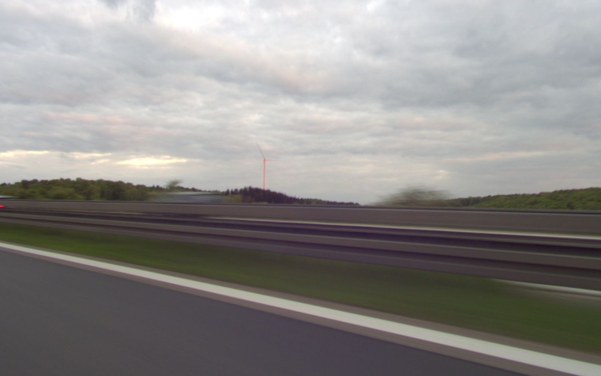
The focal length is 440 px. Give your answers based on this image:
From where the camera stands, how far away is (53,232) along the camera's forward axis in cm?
1484

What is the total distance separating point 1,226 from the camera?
706 inches

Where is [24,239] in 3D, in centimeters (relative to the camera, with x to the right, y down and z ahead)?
(-859, 155, 1389)

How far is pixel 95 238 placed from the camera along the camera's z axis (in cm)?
1256

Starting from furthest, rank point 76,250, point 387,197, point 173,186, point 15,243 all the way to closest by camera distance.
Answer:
point 173,186 → point 387,197 → point 15,243 → point 76,250

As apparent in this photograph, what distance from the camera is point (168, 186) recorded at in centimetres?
4080

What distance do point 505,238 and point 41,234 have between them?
13785mm

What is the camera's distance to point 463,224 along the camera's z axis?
529 cm

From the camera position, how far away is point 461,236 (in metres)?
7.31

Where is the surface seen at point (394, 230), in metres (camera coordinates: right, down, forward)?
(1.79, 0.78, 8.34)

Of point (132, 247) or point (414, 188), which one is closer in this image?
point (132, 247)

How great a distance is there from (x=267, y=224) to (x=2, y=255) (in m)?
6.34

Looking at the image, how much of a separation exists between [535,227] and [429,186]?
876 inches

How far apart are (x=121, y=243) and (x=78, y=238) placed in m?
2.51

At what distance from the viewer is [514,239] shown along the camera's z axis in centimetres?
691

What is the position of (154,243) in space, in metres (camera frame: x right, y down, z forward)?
(-3.31, 1.23, 10.06)

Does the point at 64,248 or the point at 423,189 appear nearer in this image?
the point at 64,248

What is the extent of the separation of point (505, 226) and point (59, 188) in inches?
2554

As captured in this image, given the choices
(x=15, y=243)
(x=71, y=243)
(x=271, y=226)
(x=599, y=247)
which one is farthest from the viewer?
(x=15, y=243)

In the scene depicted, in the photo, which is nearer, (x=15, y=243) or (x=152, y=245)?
(x=152, y=245)

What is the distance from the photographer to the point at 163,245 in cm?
983

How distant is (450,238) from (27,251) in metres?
10.3

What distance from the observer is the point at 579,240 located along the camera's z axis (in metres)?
6.38
